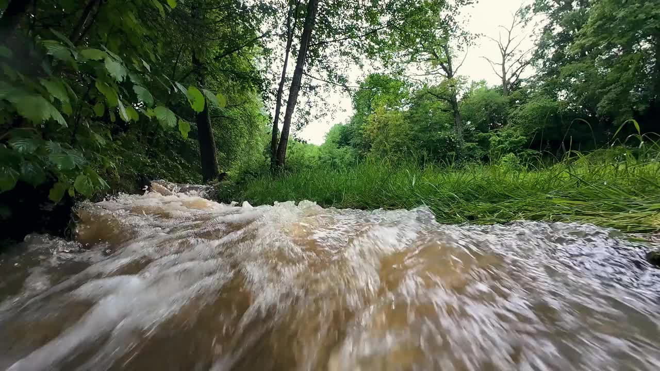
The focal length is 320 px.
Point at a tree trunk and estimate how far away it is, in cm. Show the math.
Pixel: (205, 123)
Edge pixels: (193, 7), (210, 179)
Size in the image = sqrt((210 - 193)**2 + (179 - 7)**2) = 173 px
Actual size ~ 200.0 cm
Distance from the camera = focal length * actual size / size in the image = 320 * 200.0 / 173 = 369.9 cm
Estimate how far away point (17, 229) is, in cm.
115.8
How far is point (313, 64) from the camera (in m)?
3.703
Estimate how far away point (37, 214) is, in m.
1.190
